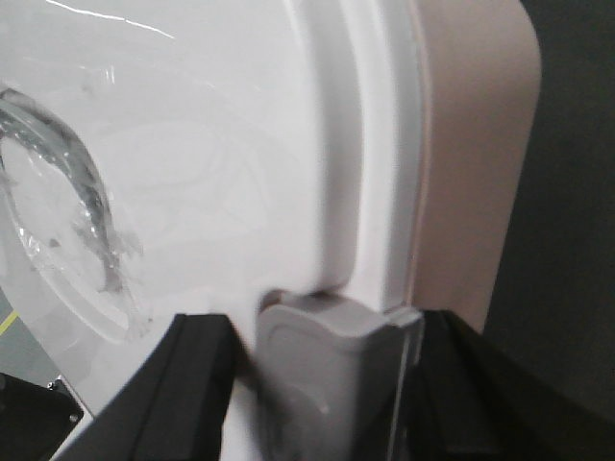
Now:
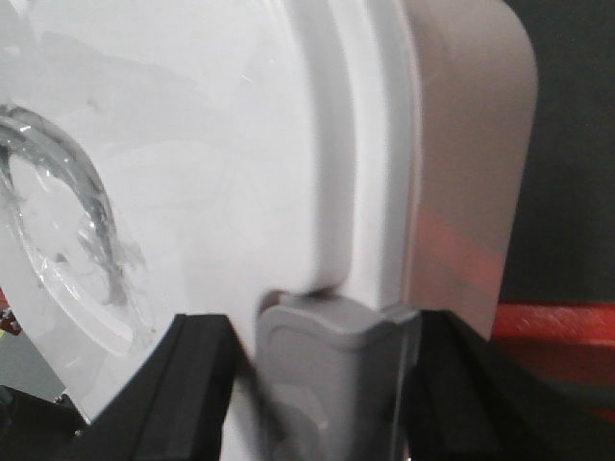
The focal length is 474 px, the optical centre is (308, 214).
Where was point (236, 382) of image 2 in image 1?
[236, 380]
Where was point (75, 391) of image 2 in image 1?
[70, 376]
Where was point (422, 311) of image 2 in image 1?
[424, 312]
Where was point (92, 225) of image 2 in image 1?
[87, 213]
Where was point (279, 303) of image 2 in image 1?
[280, 301]
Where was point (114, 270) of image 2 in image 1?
[110, 258]
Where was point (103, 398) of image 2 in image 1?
[99, 387]
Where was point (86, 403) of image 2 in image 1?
[81, 389]
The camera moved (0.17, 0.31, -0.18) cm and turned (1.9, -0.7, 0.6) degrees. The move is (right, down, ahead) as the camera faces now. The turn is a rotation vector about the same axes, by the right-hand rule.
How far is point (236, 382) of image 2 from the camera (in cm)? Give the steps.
Match in image 1: (236, 380)
Lens distortion: small
Corrected for the turn = (236, 380) rotated by (-1.9, 0.7, -0.6) degrees = (243, 398)
Shift in y = 398 - 382 = 16 px
Pixels from centre = 398 - 214 = 184 px
Depth = (focal length * move down - pixels from centre * move ahead) / shift = (474 * 0.31 - 184 * (-0.18)) / 16 = (146.94 - (-33.12)) / 16 = 180.06 / 16 = 11.3 cm
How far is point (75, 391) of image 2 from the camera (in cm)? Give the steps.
Match in image 1: (70, 376)
Lens distortion: small
Corrected for the turn = (70, 376) rotated by (-1.9, 0.7, -0.6) degrees = (76, 395)
Shift in y = 395 - 391 = 4 px, too small to triangulate
Estimated depth ≈ 25.6 cm
